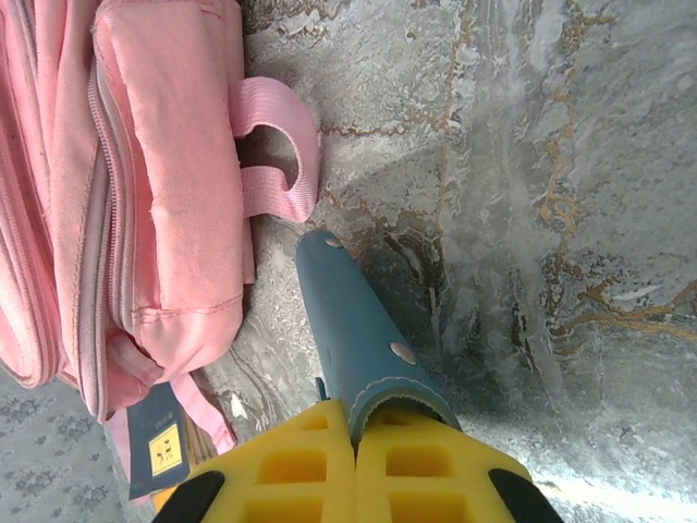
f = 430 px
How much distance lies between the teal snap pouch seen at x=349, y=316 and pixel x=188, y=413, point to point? about 27.1 cm
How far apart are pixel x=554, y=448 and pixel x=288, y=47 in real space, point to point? about 18.9 cm
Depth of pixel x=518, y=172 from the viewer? about 12.3 cm
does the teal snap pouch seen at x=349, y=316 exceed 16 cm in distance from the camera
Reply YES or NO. NO
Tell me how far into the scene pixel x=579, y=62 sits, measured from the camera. about 10.7 cm
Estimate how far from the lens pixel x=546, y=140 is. about 11.6 cm
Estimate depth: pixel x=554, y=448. about 12.9 cm
